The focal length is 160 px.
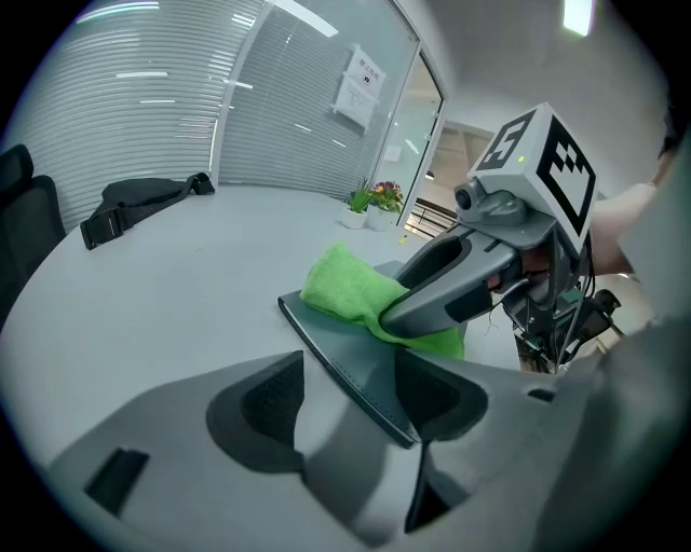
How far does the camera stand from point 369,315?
4.42 inches

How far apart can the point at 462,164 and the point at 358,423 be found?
18.695ft

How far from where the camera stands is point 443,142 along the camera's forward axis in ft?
11.913

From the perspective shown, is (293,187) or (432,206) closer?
(293,187)

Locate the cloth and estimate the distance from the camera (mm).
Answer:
[346, 286], 107 mm

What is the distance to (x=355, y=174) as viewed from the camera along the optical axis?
1088 millimetres

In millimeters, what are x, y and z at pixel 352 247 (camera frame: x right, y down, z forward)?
(8, -49, 315)

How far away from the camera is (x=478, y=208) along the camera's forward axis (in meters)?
0.097

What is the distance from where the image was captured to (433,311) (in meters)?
0.093

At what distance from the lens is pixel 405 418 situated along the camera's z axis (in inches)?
2.97

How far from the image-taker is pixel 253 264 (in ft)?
0.601

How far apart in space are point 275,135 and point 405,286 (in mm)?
890

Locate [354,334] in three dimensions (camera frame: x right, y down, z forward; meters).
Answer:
(0.005, 0.050, 0.124)

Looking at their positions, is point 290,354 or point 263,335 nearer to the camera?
point 290,354

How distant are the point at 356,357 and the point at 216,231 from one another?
0.943 feet

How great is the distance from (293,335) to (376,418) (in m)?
0.084

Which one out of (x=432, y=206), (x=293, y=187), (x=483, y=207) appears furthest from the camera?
(x=432, y=206)

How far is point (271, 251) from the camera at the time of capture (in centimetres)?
21.9
